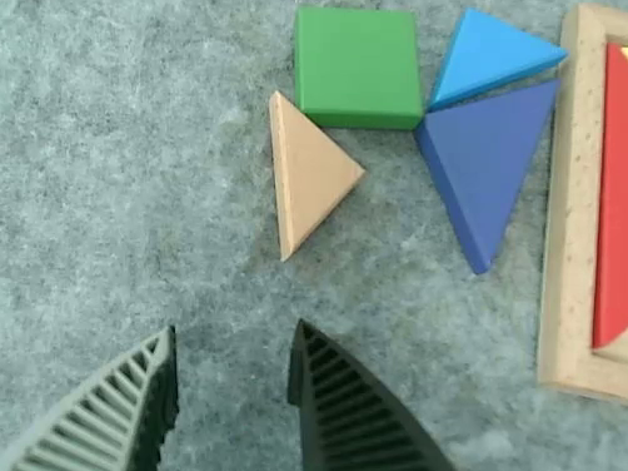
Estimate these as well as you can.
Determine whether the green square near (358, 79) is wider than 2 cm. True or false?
True.
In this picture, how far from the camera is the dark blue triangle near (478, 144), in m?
0.162 m.
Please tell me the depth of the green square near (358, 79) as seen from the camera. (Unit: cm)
16.1 cm.
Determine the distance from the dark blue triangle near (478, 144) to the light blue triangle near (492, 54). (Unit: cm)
3.0 cm.
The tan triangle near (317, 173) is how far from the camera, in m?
0.153 m.
